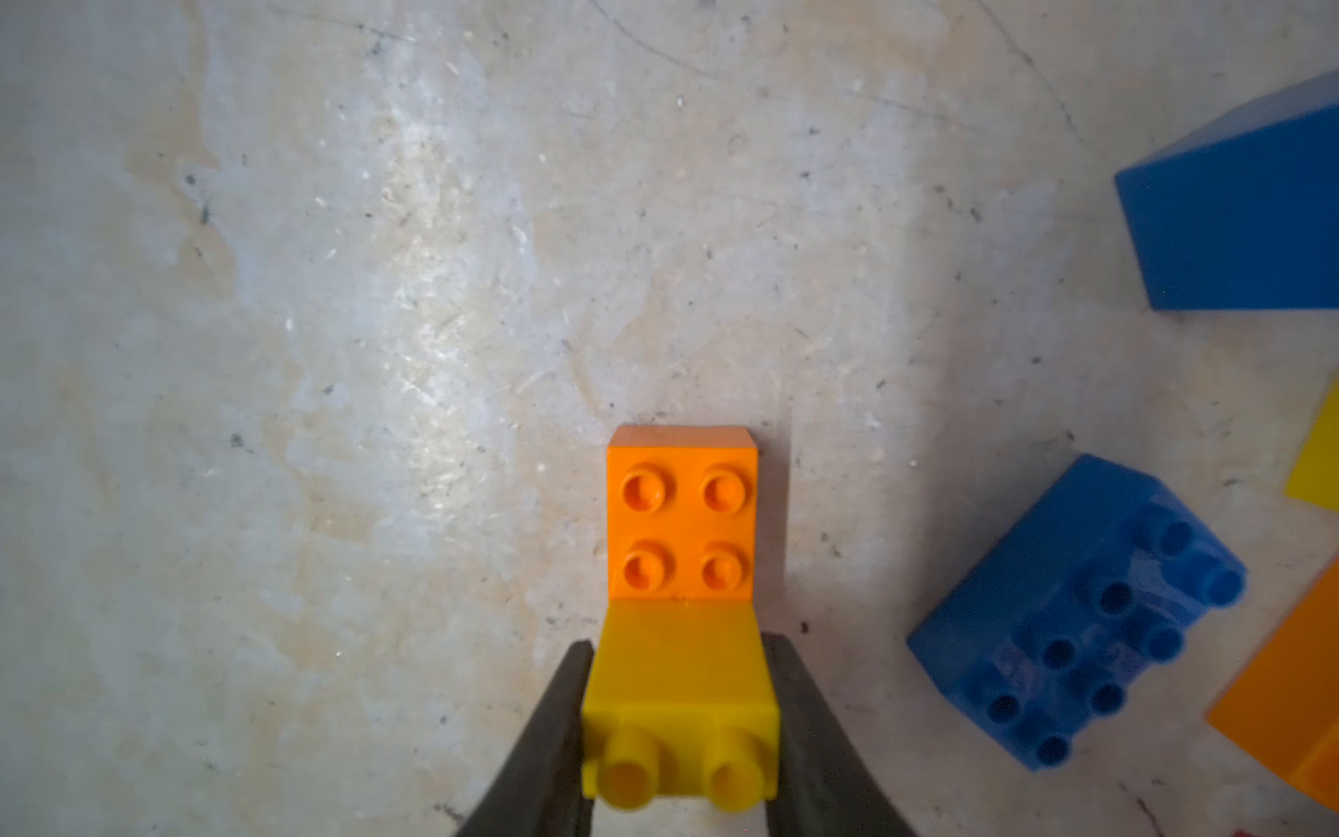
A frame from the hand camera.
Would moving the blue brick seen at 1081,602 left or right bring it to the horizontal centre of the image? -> Left.
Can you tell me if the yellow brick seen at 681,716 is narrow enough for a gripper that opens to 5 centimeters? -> Yes.
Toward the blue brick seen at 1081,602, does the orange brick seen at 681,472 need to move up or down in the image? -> Down.
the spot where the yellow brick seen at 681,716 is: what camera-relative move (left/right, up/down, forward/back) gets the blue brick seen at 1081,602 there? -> Left by 8.7 centimeters, down by 0.6 centimeters and back by 2.8 centimeters.
